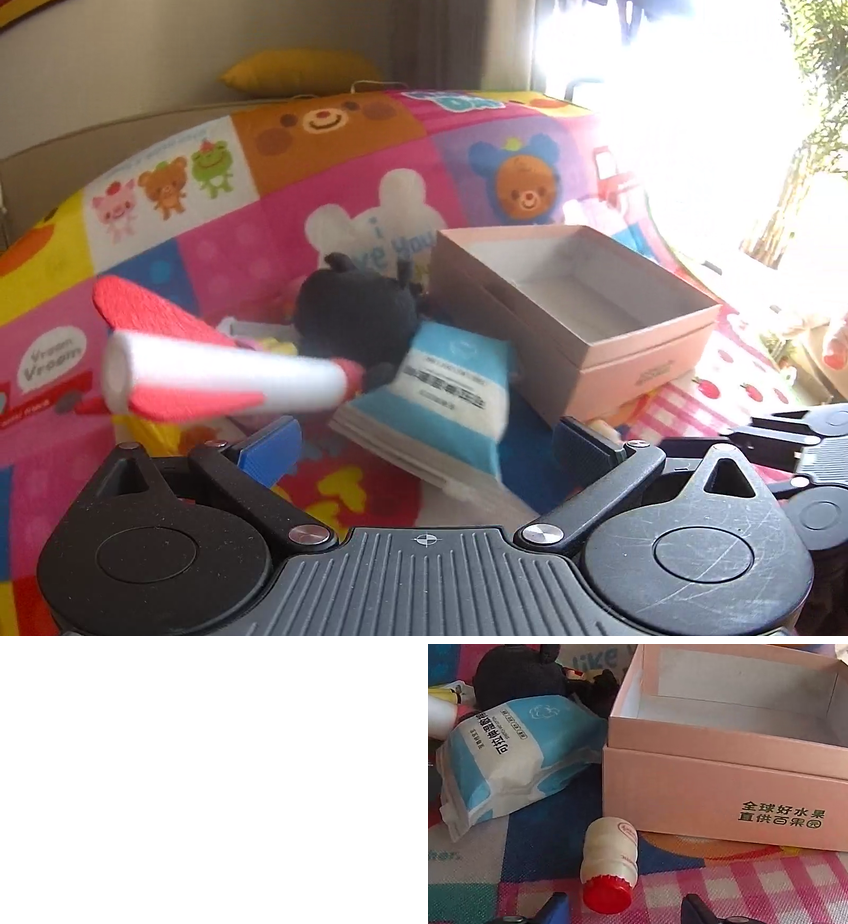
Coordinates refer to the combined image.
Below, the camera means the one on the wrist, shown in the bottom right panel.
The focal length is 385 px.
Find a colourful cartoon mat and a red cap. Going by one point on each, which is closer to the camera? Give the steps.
Colourful cartoon mat: pixel (722, 886), depth ≈ 18.7 cm
Red cap: pixel (608, 895), depth ≈ 16.2 cm
Depths: 16.2 < 18.7
Answer: red cap
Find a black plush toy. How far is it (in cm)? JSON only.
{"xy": [521, 670], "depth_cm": 26.3}
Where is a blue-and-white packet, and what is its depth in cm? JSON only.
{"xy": [516, 757], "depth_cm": 20.6}
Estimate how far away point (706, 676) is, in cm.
34.5
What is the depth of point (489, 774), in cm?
19.8
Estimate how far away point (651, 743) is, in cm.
18.2
